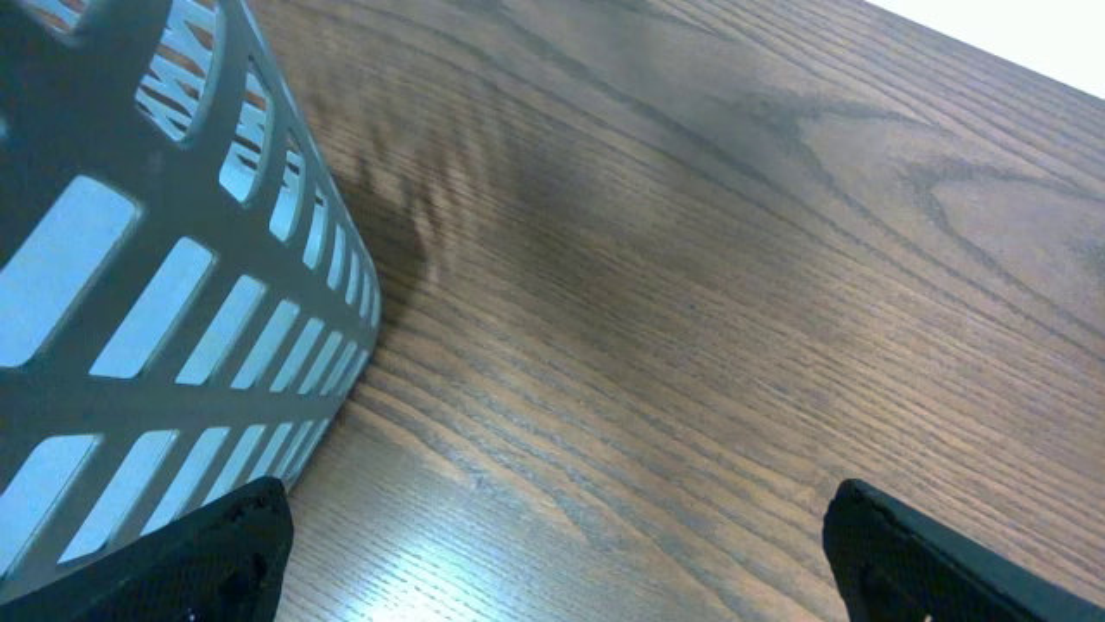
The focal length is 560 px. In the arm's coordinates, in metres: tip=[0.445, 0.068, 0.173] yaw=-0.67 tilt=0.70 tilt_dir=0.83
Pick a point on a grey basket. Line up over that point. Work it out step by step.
Grey basket: pixel (190, 287)
Spot straight below the gripper: (532, 474)
Offset right in the image ≈ -0.064 m
Offset up in the image ≈ 0.037 m
Image right, in the arm's axes = (cos(yaw), sin(yaw)) = (cos(-0.67), sin(-0.67)) = (0.784, -0.621)
Image up, in the arm's axes = (-sin(yaw), cos(yaw)) = (0.621, 0.784)
Move = offset right × image right + offset up × image up = -0.064 × (0.784, -0.621) + 0.037 × (0.621, 0.784) = (-0.027, 0.069) m
Goal = tip + move = (0.445, 0.068) + (-0.027, 0.069) = (0.418, 0.137) m
Length of the move = √((-0.027)² + 0.069²) = 0.074 m
Lined up to begin with (within 0.02 m)? 0.074 ≥ 0.02, so no
